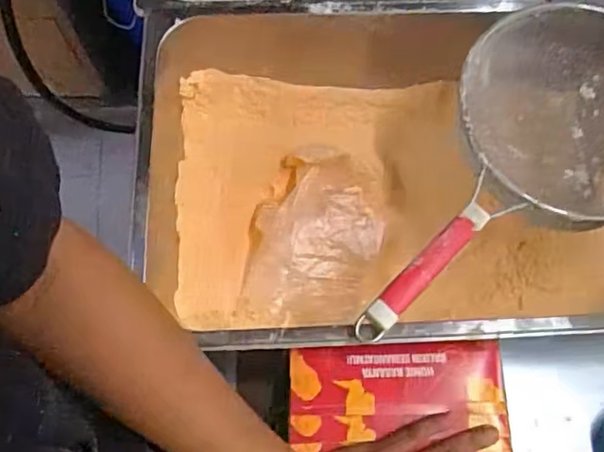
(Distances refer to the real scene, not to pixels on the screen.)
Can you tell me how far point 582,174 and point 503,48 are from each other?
153 millimetres

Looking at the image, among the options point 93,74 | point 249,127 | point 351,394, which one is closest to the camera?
point 351,394

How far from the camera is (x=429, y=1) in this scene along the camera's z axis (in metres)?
0.55

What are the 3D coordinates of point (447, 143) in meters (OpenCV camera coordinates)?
(0.165, -0.093, 0.647)

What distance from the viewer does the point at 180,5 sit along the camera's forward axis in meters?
0.56

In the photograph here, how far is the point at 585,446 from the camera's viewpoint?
563mm

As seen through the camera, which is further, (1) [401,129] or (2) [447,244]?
(1) [401,129]

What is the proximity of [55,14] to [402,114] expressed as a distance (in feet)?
3.08

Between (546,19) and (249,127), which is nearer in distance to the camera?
(546,19)

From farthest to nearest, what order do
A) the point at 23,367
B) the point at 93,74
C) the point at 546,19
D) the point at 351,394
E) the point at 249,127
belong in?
the point at 93,74 > the point at 249,127 > the point at 546,19 > the point at 351,394 > the point at 23,367

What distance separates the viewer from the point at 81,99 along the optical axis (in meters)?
1.46

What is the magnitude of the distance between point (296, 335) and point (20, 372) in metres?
0.19

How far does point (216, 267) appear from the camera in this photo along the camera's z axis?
1.905ft

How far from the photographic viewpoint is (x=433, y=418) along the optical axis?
45.7 cm

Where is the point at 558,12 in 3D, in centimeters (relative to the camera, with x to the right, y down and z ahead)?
(25.1, -20.9, 55.3)

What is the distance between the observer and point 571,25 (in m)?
0.56

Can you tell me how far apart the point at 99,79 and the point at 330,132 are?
0.95m

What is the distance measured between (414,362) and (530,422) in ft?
0.58

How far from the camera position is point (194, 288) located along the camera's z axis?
56.7 cm

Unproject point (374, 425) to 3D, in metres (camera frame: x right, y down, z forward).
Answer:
(0.058, 0.157, 0.456)

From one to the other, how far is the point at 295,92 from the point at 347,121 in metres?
0.07

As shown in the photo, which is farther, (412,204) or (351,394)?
(412,204)

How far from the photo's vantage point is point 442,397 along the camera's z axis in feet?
1.51
